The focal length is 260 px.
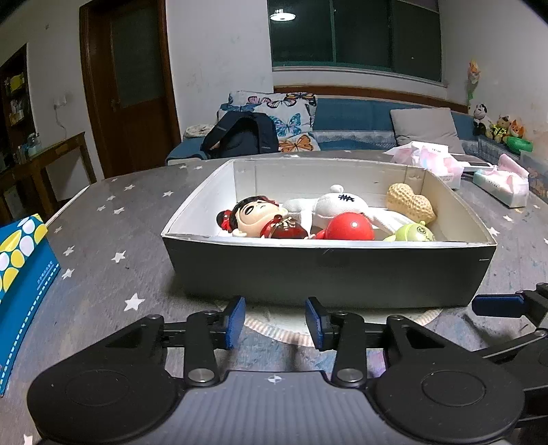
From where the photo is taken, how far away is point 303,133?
1541 millimetres

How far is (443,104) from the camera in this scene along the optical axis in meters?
1.981

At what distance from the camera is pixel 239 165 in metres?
0.341

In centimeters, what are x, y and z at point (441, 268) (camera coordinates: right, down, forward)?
(12.9, 2.2, 16.8)

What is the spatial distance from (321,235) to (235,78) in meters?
1.906

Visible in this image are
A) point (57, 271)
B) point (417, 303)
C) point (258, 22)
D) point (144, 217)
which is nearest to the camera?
point (417, 303)

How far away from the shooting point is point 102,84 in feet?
5.163

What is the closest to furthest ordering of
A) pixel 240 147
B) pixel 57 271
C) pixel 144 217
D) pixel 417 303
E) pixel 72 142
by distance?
pixel 417 303 < pixel 57 271 < pixel 144 217 < pixel 240 147 < pixel 72 142

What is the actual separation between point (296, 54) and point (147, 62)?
144.4cm

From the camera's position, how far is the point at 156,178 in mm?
522

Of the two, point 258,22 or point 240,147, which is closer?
point 240,147

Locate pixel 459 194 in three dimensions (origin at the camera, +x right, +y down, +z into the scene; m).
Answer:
(0.344, -0.087, 0.383)

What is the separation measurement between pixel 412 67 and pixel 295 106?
1874mm

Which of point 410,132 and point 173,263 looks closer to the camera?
point 173,263

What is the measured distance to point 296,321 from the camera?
20.5 centimetres

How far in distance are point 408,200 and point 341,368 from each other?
0.280 meters

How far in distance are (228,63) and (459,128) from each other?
2.055 meters

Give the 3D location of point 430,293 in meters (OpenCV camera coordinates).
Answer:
(0.132, 0.045, 0.186)

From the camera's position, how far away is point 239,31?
56.05 inches

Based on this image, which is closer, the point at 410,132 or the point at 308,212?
the point at 308,212

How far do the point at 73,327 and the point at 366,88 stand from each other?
8.269 ft

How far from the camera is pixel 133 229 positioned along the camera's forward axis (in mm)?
344

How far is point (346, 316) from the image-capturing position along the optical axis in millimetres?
109
